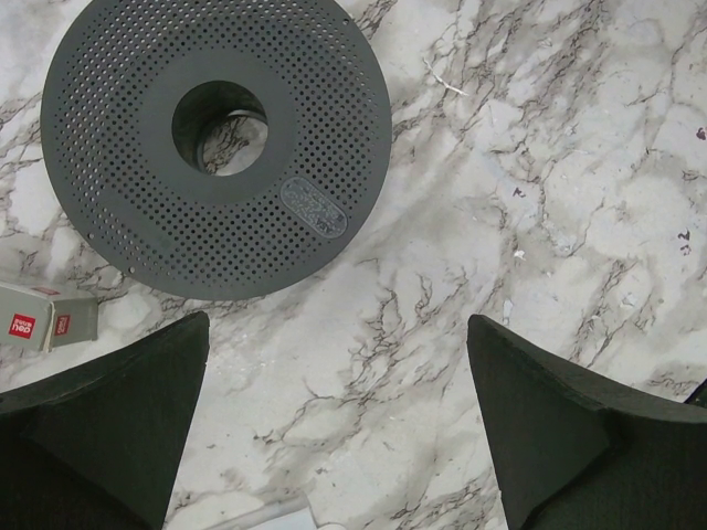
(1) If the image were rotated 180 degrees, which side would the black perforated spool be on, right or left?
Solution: right
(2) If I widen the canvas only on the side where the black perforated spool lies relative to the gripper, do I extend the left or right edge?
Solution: left
